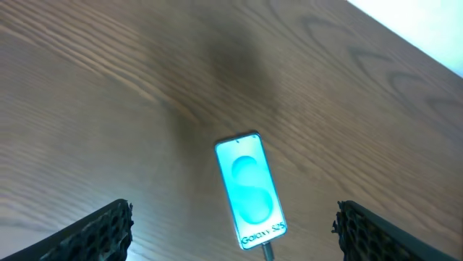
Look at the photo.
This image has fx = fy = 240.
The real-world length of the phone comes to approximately 14.6 cm.
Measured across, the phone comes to 6.6 cm.
